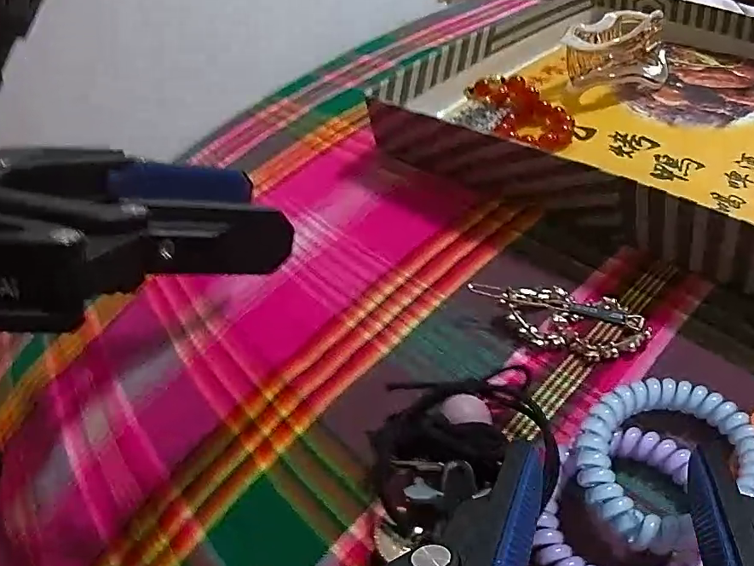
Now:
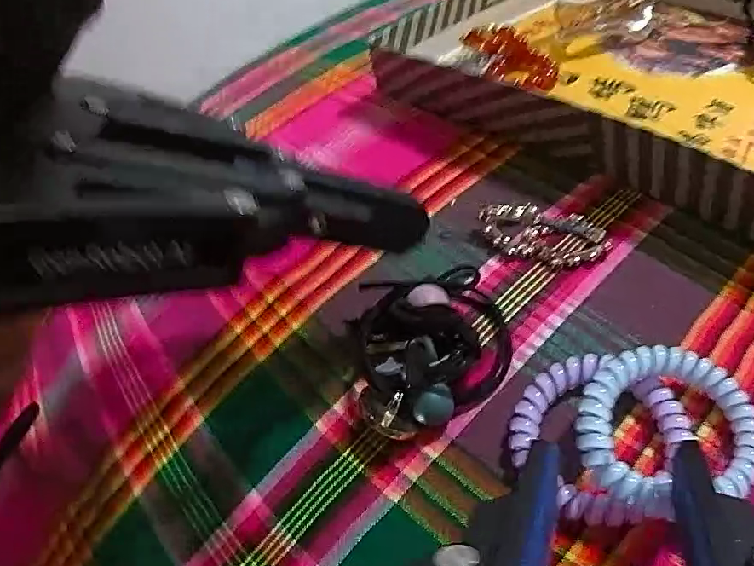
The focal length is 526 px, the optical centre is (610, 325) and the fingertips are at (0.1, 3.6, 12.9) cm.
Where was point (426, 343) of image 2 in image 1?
[466, 469]
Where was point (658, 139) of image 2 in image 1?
[687, 203]
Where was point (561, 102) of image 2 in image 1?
[579, 163]
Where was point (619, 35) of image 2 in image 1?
[635, 82]
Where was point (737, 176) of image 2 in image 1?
out of view
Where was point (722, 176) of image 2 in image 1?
out of view
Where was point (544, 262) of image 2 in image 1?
[578, 354]
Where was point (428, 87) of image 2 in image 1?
[434, 146]
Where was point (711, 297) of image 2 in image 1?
out of view
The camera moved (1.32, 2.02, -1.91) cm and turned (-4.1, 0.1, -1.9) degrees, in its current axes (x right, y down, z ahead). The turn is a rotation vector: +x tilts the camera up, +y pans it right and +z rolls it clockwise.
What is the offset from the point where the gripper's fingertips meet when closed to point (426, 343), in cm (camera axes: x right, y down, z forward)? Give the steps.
Same point in image 1: (466, 469)
Lens distortion: too large to triangulate
Depth ~ 14.9 cm
Right of the camera ~ -5.5 cm
Down from the camera ~ 0.5 cm
Offset = (right, down, depth) - fingertips = (-5.5, 0.5, 14.9) - (0.1, 3.6, 12.9) = (-5.6, -3.1, 2.0) cm
Would closing now pinch that exact spot? no
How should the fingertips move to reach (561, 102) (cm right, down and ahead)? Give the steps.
Same point in image 1: (579, 163)
Lens distortion: too large to triangulate
Depth ~ 19.5 cm
Right of the camera ~ -2.0 cm
Down from the camera ~ -8.9 cm
Offset = (right, down, depth) - fingertips = (-2.0, -8.9, 19.5) - (0.1, 3.6, 12.9) = (-2.1, -12.5, 6.6) cm
Would closing now pinch that exact spot? no
